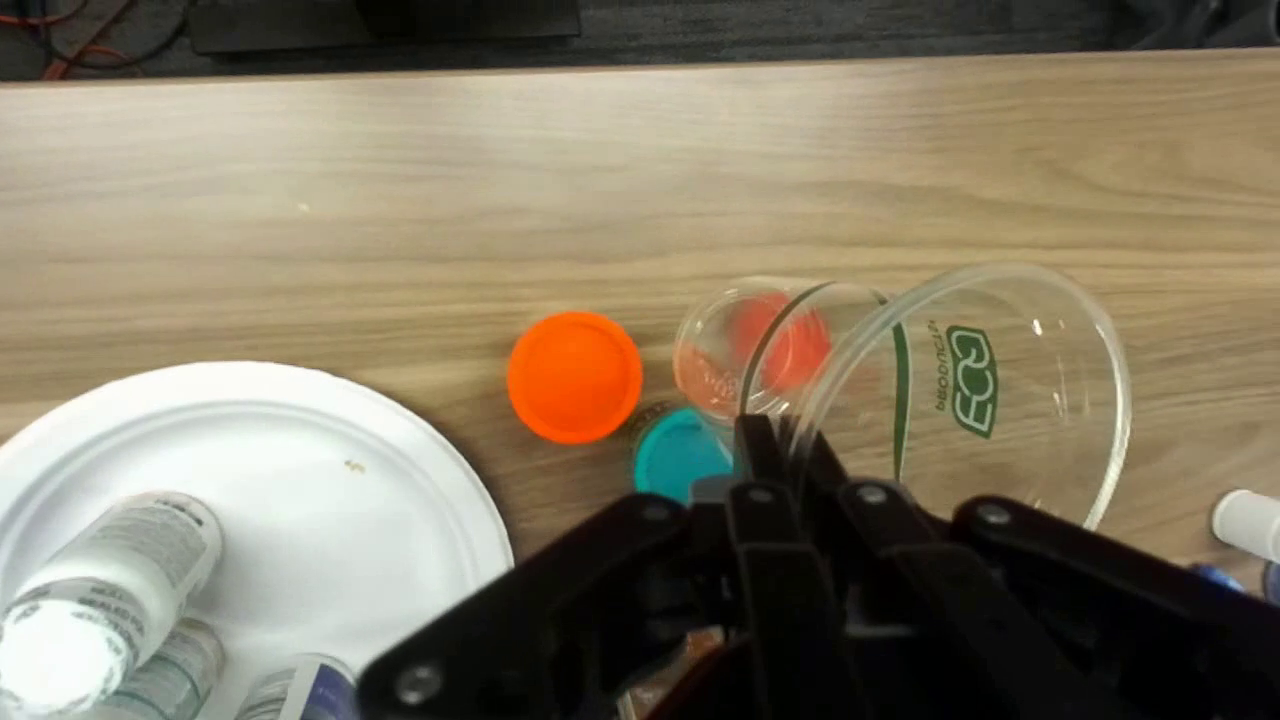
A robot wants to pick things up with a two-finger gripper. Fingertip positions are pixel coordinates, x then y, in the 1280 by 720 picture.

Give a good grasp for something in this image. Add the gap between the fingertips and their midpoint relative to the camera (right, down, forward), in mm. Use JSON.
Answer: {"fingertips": [[497, 421], [634, 311]], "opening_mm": 73, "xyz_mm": [-32, 1, 307]}

